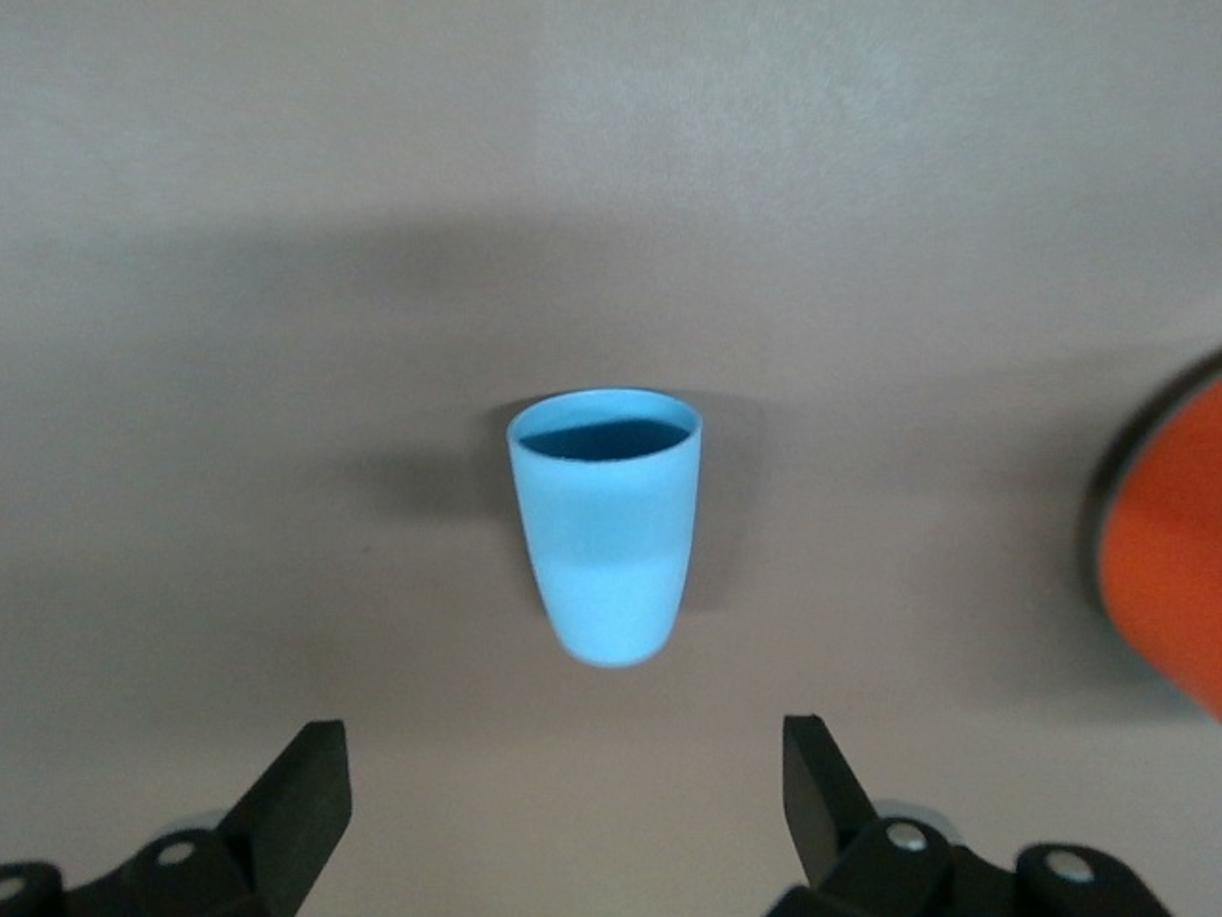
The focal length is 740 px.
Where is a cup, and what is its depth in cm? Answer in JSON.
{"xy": [604, 564], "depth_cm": 28.6}
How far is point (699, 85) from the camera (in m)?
0.279
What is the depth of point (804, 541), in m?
0.352
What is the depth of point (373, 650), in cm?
37.6
